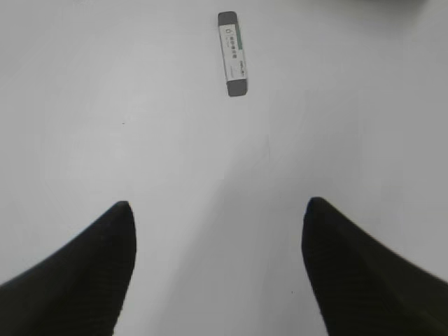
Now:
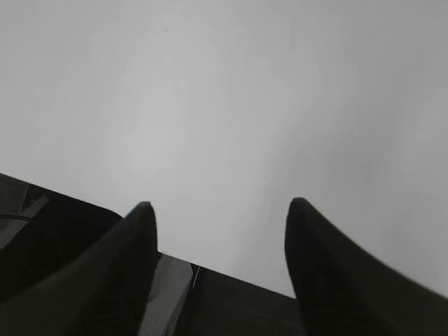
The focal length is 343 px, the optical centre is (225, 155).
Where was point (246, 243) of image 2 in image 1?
out of view
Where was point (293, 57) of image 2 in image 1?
[269, 175]
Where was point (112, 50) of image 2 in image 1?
[51, 139]
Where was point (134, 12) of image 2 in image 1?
[87, 99]
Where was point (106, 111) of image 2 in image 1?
[29, 214]
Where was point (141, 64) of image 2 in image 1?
[85, 161]
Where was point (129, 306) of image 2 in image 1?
on the gripper
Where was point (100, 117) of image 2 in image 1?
[20, 220]
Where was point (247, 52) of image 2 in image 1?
[217, 163]
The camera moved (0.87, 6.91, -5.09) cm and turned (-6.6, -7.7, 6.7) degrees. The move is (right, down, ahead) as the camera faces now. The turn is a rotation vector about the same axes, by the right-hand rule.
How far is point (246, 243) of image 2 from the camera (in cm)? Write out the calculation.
Same point in image 1: out of view, so can't triangulate
Depth ≈ 33.4 cm
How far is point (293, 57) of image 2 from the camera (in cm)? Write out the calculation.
Same point in image 1: (269, 175)
Lens distortion: small
With the camera's turn undone = (269, 175) rotated by (6.6, 7.7, -6.7) degrees = (317, 127)
Parallax in y = 127 − 57 = 70 px
Pixels from centre = 127 − 155 = -28 px
Depth = (focal length × move down − pixels from centre × move ahead) ÷ parallax = (343 × 6.91 − (-28) × (-5.09)) ÷ 70 = (2370.13 − 142.52) ÷ 70 = 2227.61 ÷ 70 = 31.8 cm
